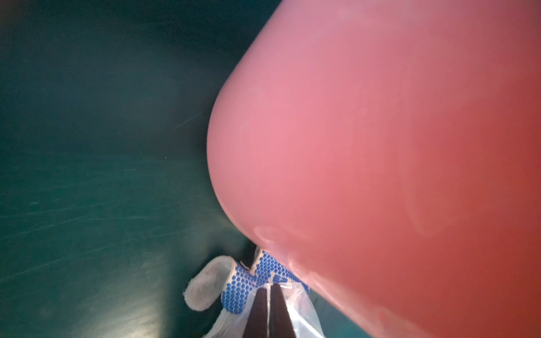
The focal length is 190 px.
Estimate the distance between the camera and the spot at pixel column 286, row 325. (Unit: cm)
roughly 6.7 cm

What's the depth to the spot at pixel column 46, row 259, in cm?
roughly 11.5 cm

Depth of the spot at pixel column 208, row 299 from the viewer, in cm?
roughly 16.4 cm

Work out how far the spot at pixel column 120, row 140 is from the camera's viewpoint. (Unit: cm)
roughly 13.1 cm

